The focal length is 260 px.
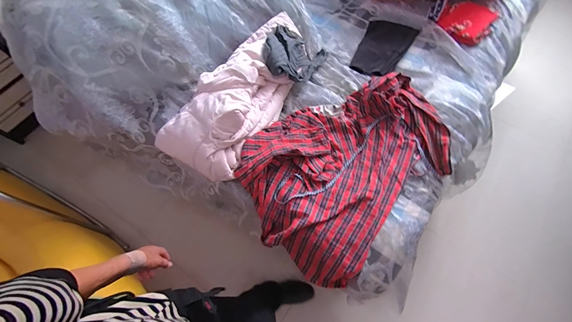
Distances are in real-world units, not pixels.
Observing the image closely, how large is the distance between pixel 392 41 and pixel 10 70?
70.71 inches

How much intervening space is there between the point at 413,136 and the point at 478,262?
2.679 feet

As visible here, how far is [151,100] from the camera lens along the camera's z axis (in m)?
0.88

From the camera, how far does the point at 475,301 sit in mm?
1097

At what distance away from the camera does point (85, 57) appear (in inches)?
30.12

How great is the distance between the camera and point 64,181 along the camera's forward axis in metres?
1.77

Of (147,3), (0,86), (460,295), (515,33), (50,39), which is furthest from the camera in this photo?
(0,86)

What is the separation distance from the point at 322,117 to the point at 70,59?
763 mm

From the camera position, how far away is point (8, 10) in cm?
99.4

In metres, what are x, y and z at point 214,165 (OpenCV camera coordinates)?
(-0.202, 0.014, 0.735)

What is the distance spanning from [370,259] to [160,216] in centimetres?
109.4

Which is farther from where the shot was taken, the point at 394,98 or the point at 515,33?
the point at 515,33

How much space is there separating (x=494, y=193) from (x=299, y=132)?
1.10 meters

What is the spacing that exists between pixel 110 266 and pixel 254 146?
1.470ft

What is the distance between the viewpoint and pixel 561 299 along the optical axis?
99.3cm

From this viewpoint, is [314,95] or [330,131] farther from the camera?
[314,95]

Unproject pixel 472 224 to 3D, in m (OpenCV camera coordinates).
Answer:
(0.901, 0.307, 1.236)

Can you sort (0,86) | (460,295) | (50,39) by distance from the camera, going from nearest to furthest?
(50,39), (460,295), (0,86)

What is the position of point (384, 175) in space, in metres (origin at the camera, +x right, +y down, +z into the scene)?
(0.284, 0.041, 0.745)

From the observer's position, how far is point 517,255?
110.4 centimetres

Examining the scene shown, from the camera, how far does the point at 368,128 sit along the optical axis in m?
0.81

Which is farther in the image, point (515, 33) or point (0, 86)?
point (0, 86)

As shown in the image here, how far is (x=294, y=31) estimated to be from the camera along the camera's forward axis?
0.89 meters
